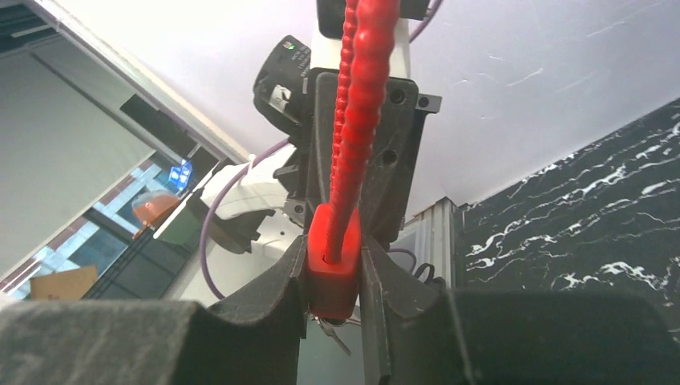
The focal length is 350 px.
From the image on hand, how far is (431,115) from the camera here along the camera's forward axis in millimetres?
681

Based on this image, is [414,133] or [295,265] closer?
[295,265]

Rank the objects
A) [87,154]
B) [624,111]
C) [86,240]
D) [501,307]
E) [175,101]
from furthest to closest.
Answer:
[87,154]
[86,240]
[175,101]
[624,111]
[501,307]

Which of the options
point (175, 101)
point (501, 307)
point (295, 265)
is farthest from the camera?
point (175, 101)

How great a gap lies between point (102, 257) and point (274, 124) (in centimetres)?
265.2

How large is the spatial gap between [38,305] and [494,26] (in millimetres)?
660

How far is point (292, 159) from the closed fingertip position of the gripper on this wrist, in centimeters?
21.1

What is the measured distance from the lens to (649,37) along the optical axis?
0.522 m

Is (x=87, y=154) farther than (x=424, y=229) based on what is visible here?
Yes

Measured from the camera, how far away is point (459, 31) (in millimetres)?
575

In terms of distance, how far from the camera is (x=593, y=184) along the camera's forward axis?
1.717 feet

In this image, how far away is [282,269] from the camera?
0.332 ft

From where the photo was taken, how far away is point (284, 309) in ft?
0.250

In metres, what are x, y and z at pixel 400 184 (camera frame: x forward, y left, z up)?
(0.208, -0.036, 0.007)

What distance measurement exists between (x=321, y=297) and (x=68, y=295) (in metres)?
2.435

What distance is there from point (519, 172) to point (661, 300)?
360 millimetres

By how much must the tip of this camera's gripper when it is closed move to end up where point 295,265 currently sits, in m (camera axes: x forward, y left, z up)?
(-0.044, 0.012, -0.002)

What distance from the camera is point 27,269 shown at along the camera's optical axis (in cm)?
212.3

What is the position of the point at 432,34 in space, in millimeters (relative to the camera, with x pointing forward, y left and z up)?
(586, -156, 274)

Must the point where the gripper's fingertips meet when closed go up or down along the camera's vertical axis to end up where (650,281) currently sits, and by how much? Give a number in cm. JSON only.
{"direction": "down", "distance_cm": 7.6}

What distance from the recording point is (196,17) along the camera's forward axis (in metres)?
0.648

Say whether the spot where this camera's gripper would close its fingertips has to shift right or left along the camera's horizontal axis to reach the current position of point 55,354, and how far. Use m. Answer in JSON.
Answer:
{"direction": "left", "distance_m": 0.023}

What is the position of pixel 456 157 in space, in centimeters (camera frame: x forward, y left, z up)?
(72.5, -24.2, 8.0)

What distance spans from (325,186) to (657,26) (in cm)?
63.2

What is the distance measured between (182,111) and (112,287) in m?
1.684

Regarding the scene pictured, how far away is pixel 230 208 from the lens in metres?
0.460

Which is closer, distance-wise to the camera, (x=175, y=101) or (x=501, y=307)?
(x=501, y=307)
